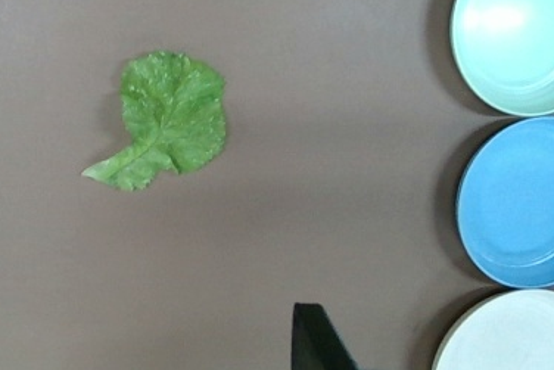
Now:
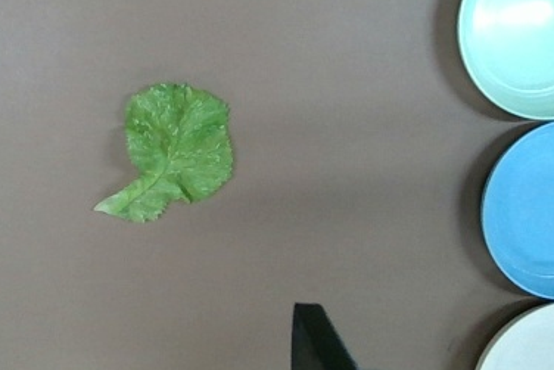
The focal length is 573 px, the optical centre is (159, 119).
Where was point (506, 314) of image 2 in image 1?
[469, 300]
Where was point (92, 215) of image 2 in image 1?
[79, 181]
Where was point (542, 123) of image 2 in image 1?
[520, 119]
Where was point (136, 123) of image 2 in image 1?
[131, 89]
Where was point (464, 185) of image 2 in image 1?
[443, 174]
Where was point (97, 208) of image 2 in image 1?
[85, 173]
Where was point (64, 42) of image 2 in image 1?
[63, 0]
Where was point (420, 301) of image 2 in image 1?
[392, 284]
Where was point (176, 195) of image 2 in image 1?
[165, 165]
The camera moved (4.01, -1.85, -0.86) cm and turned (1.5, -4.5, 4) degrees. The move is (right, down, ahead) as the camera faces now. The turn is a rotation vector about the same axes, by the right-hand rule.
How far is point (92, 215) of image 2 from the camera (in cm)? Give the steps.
In image 1: (79, 181)
Lens distortion: small
Corrected for the turn = (79, 181) rotated by (-1.5, 4.5, -4) degrees = (129, 200)
Shift in x = 129 - 92 = 37 px
Pixels from centre = 129 - 159 = -30 px
Depth = (focal length · move right - pixels from centre · move ahead) / shift = (573 · 4.01 - (-30) · (-0.86)) / 37 = (2297.73 - 25.8) / 37 = 2271.93 / 37 = 61.4 cm
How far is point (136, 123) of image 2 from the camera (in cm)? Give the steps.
In image 1: (131, 89)
Lens distortion: small
Corrected for the turn = (131, 89) rotated by (-1.5, 4.5, -4) degrees = (175, 104)
Shift in x = 175 - 136 = 39 px
Pixels from centre = 175 - 159 = 16 px
Depth = (focal length · move right - pixels from centre · move ahead) / shift = (573 · 4.01 - 16 · (-0.86)) / 39 = (2297.73 - (-13.76)) / 39 = 2311.49 / 39 = 59.3 cm
